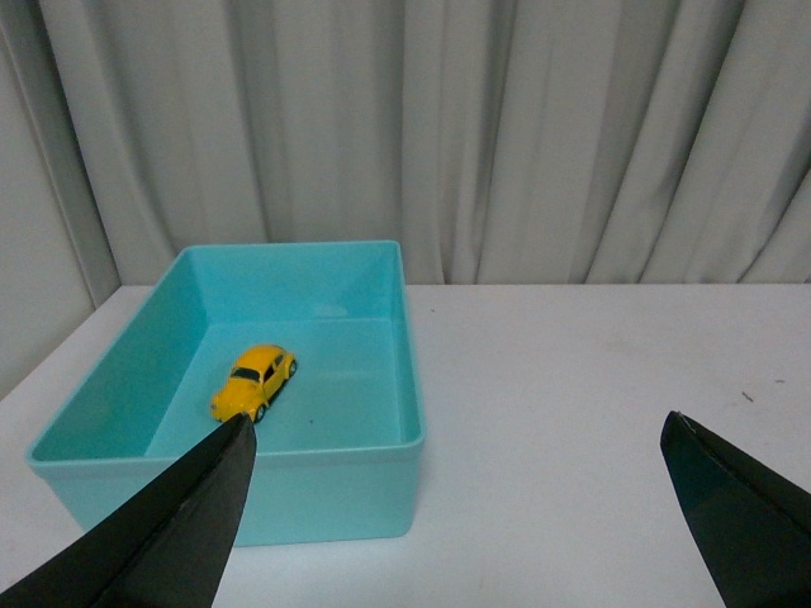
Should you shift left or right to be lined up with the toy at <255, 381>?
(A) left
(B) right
(A)

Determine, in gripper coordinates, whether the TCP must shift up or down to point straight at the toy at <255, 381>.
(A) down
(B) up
(A)

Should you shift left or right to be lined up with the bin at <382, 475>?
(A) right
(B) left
(B)

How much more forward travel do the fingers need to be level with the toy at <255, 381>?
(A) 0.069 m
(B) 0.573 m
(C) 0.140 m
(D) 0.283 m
(D)

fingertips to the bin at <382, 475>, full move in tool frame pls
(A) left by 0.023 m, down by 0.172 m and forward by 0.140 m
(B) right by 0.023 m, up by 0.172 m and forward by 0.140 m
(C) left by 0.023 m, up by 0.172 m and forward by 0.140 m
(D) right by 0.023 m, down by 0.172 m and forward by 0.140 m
(A)

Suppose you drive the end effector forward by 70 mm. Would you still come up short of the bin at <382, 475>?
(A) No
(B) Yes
(B)

